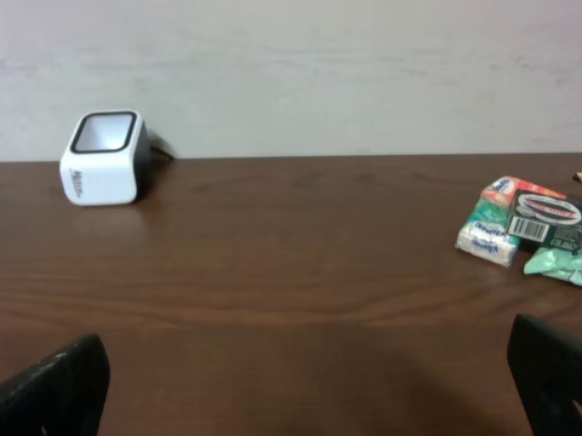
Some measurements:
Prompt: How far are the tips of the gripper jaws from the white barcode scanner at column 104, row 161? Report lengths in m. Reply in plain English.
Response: The Euclidean distance from the gripper fingertips to the white barcode scanner at column 104, row 161 is 0.444 m.

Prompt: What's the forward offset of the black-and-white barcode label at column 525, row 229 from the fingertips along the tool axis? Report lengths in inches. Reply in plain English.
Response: The approach-axis offset between the TCP and the black-and-white barcode label at column 525, row 229 is 10.3 in.

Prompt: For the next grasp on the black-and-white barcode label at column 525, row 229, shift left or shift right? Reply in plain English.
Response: Aligning the TCP with the black-and-white barcode label at column 525, row 229 requires a shift to the right.

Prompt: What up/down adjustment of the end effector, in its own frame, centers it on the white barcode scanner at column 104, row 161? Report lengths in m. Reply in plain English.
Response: For the arm to point straight at the white barcode scanner at column 104, row 161, its up/down shift in the end effector's frame is 0.062 m down.

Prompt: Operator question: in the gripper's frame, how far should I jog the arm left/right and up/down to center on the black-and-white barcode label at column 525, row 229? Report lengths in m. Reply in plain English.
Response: To line the gripper up with the black-and-white barcode label at column 525, row 229 in its own frame, it should move 0.214 m to the right and 0.094 m down.

